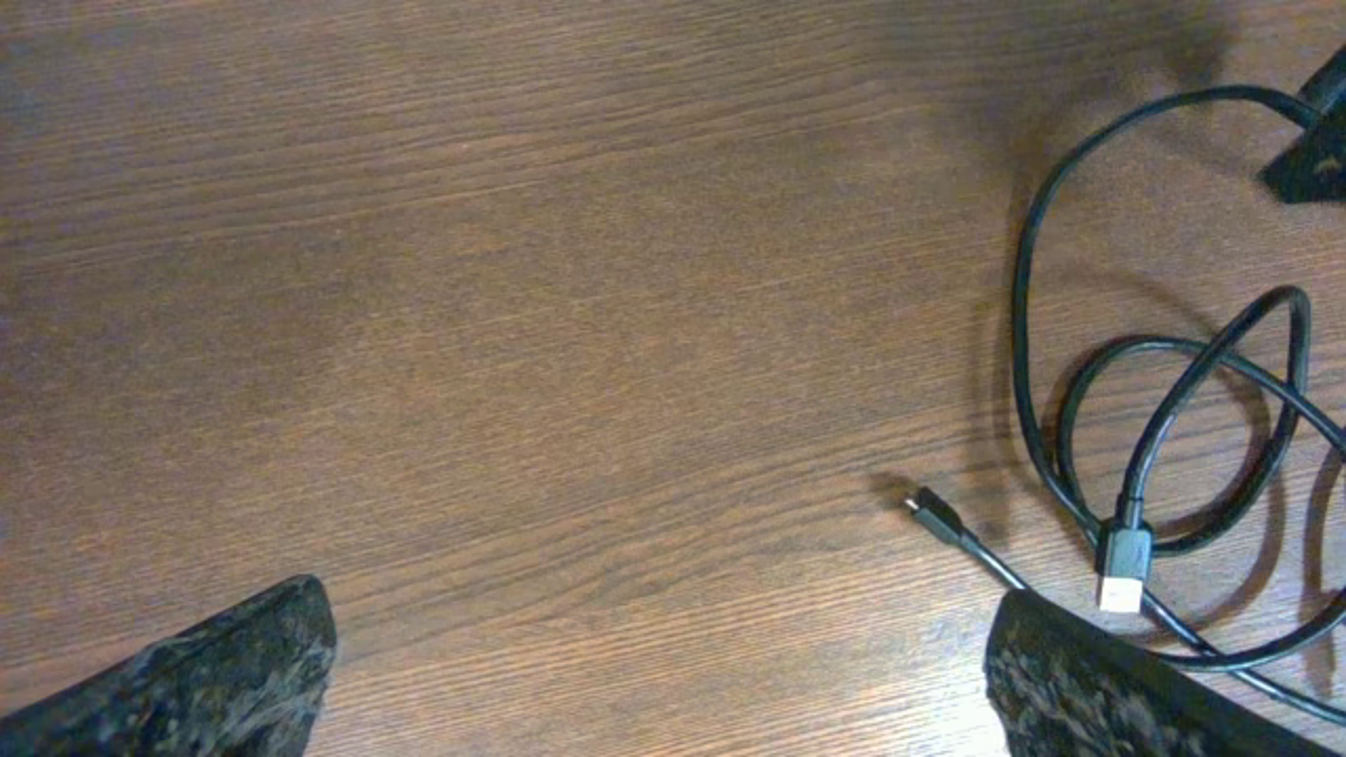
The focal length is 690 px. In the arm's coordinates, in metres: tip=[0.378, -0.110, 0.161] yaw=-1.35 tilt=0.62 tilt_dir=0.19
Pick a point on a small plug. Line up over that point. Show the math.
Small plug: at (1128, 543)
Going straight down, the gripper lands at: (661, 540)
Gap right in the picture ≈ 0.169 m
Gap up in the picture ≈ 0.001 m
Picture right, in the arm's axes = (cos(yaw), sin(yaw)) = (cos(-1.35), sin(-1.35)) = (0.219, -0.976)
Picture up, in the arm's axes = (-sin(yaw), cos(yaw)) = (0.976, 0.219)
Move = gap right * picture right + gap up * picture up = 0.169 * (0.219, -0.976) + 0.001 * (0.976, 0.219) = (0.038, -0.165) m
New position = tip + move = (0.378, -0.110) + (0.038, -0.165) = (0.416, -0.275) m
Distance to move = sqrt(0.038^2 + (-0.165)^2) = 0.169 m
Lined up before moving (within 0.02 m)? 0.169 >= 0.02, so no
